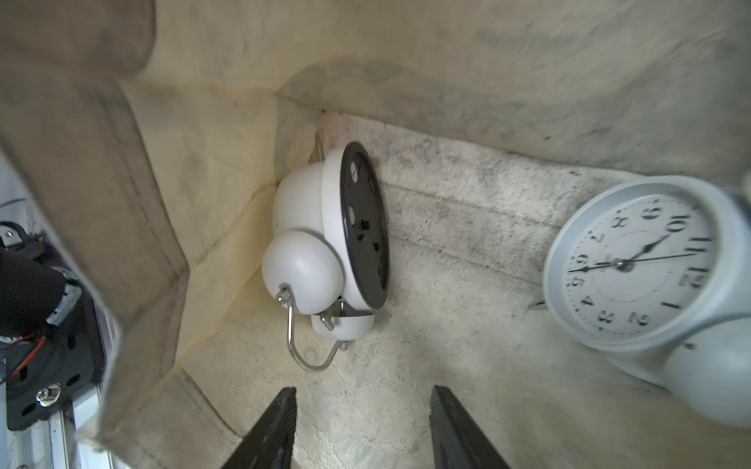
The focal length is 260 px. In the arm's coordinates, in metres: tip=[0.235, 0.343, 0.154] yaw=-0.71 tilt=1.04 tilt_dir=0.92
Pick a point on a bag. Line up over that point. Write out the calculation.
Bag: pixel (446, 325)
Where the gripper would land: (382, 412)
Gap right in the image ≈ 0.058 m
Gap up in the image ≈ 0.062 m
Image right, in the arm's axes = (cos(yaw), sin(yaw)) = (cos(-0.71), sin(-0.71)) = (0.758, -0.652)
Image up, in the arm's axes = (-sin(yaw), cos(yaw)) = (0.652, 0.758)
Move = gap right · image right + gap up · image up = 0.058 · (0.758, -0.652) + 0.062 · (0.652, 0.758) = (0.084, 0.009) m
New position = tip + move = (0.235, 0.343) + (0.084, 0.009) = (0.319, 0.352) m
Length of the move = √(0.084² + 0.009²) = 0.084 m
Lined up already (within 0.02 m)? 0.084 ≥ 0.02, so no
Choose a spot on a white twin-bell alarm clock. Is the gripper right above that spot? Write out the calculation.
White twin-bell alarm clock: pixel (329, 239)
Where the gripper would land: (382, 412)
Gap right in the image ≈ -0.025 m
Gap up in the image ≈ 0.080 m
Image right, in the arm's axes = (cos(yaw), sin(yaw)) = (cos(-0.71), sin(-0.71)) = (0.758, -0.652)
Image up, in the arm's axes = (-sin(yaw), cos(yaw)) = (0.652, 0.758)
Move = gap right · image right + gap up · image up = -0.025 · (0.758, -0.652) + 0.080 · (0.652, 0.758) = (0.033, 0.077) m
New position = tip + move = (0.235, 0.343) + (0.033, 0.077) = (0.268, 0.420) m
Length of the move = √(0.033² + 0.077²) = 0.084 m
Lined up (within 0.02 m)? 0.084 ≥ 0.02, so no
